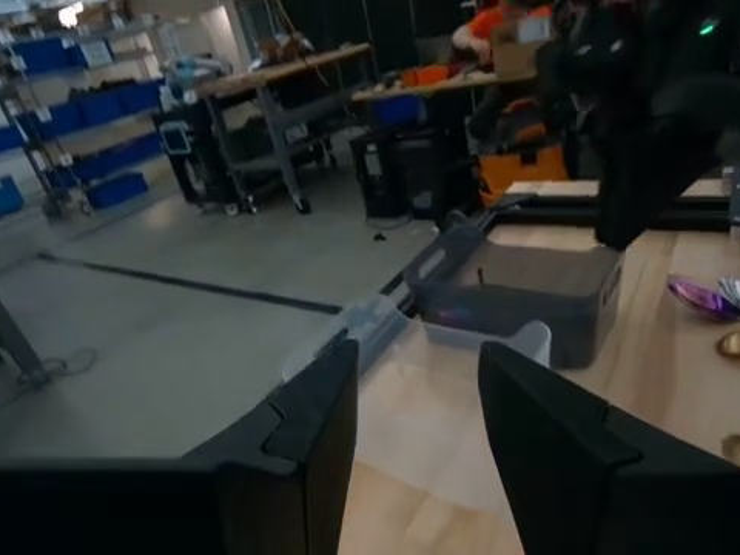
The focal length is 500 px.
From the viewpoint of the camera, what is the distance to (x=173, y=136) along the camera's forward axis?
13.819ft

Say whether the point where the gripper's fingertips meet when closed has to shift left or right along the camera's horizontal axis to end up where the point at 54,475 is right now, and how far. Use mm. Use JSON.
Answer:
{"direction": "left", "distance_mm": 35}

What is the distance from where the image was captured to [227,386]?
2.03 metres

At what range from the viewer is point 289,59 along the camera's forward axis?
3.95m

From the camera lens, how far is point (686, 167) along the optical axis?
29.5 cm

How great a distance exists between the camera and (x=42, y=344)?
2756 millimetres

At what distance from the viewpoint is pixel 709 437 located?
35.9 centimetres

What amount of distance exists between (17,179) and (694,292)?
6542 mm

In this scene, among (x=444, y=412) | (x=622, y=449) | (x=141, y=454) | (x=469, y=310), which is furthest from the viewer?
(x=141, y=454)

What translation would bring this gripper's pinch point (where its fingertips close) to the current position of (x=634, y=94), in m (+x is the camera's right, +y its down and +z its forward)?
(0.148, -0.132, 0.190)

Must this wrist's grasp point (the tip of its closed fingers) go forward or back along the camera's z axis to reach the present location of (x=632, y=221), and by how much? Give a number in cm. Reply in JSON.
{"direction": "forward", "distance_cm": 20.8}

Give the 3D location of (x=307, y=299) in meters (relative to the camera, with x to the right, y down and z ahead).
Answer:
(-0.316, 0.114, 2.559)

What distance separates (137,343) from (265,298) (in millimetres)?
670

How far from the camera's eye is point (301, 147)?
12.919 feet

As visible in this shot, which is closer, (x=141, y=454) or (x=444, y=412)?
(x=444, y=412)

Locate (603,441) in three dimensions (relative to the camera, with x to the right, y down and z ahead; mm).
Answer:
(30, 21, 63)

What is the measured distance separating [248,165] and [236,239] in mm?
682

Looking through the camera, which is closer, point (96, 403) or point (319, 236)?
point (96, 403)

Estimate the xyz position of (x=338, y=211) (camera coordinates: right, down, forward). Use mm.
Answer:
(-227, -478, 3665)

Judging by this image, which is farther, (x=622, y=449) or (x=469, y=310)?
(x=469, y=310)

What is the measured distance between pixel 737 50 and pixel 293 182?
12.100 ft

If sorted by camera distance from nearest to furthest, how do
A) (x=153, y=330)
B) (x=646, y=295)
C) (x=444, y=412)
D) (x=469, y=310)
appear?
1. (x=444, y=412)
2. (x=469, y=310)
3. (x=646, y=295)
4. (x=153, y=330)

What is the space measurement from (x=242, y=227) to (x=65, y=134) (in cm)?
265.3

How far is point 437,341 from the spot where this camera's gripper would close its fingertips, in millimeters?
429

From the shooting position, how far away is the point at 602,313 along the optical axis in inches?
16.91

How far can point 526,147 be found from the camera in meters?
2.56

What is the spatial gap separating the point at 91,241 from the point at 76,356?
219.2cm
